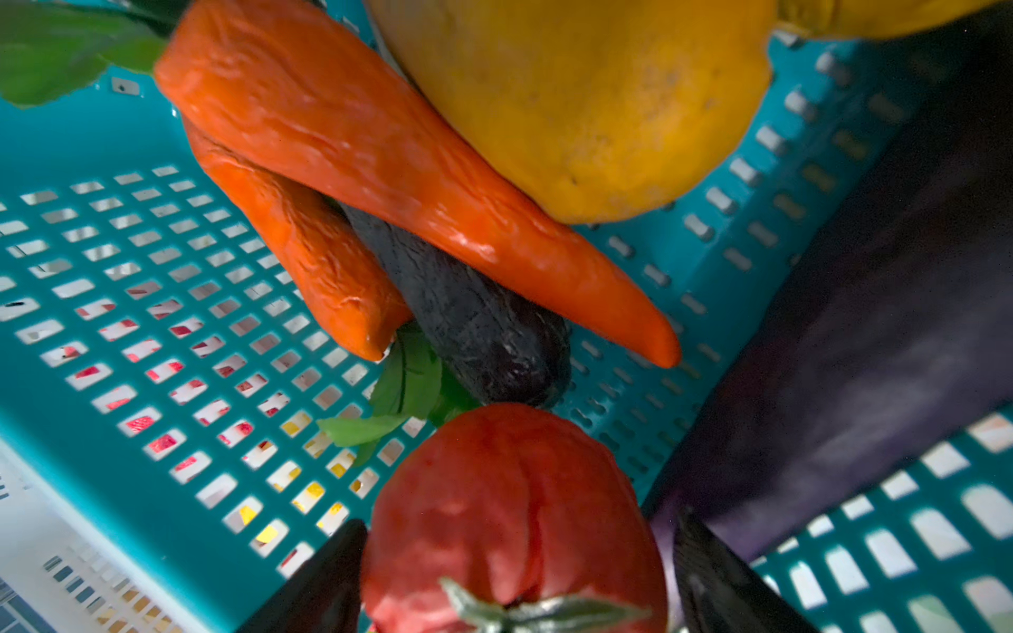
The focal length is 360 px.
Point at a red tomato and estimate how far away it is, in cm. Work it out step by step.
Pixel: (509, 471)
Edge pixels: (372, 518), (642, 518)
Apparent size = 642 - 372 = 270 px
Actual size ≈ 6.2 cm
Distance = focal length · actual size / apparent size = 360 · 6.2 / 270 = 8.3 cm
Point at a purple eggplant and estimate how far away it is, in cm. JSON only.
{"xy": [850, 328], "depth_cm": 7.6}
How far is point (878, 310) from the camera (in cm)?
7.2
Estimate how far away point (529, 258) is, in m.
0.097
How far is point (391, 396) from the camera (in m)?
0.138
